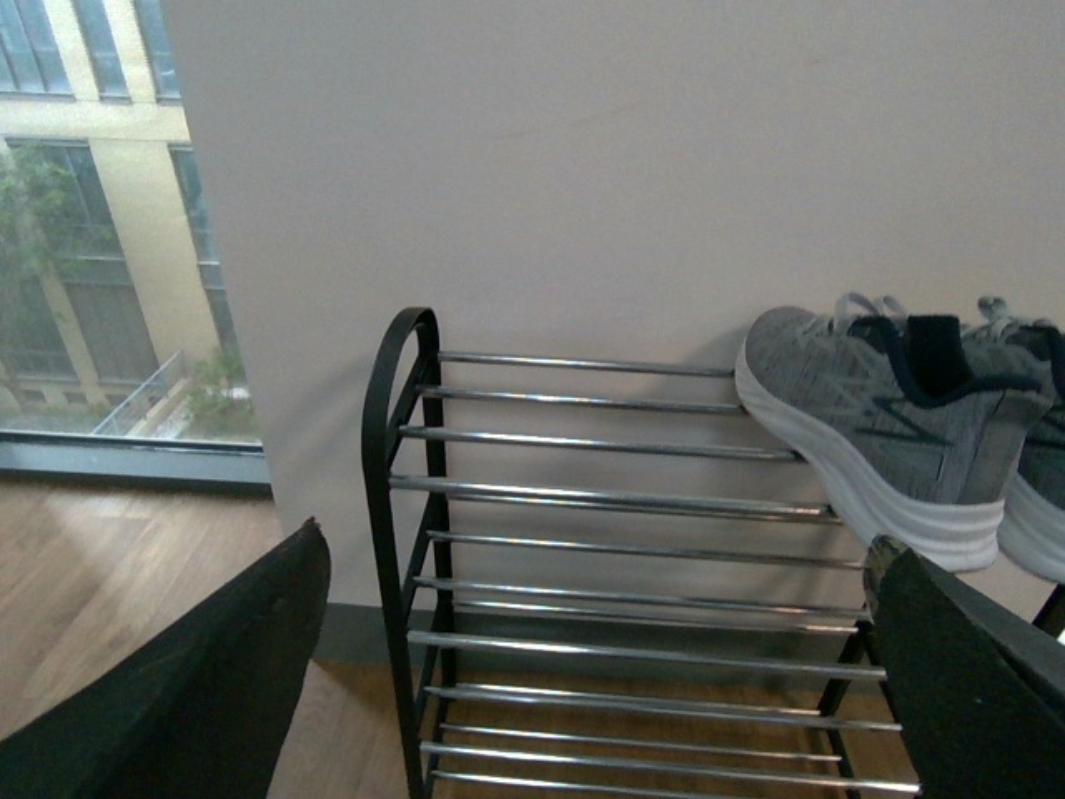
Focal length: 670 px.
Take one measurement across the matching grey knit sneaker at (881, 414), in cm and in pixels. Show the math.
Actual size ≈ 13.2 cm
Opposite edges: (844, 519), (916, 317)
Size in pixels = sqrt((916 - 844)^2 + (519 - 317)^2) = 214 px
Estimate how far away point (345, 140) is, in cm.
50.8
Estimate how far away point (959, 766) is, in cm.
7.9
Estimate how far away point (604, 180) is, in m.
0.513
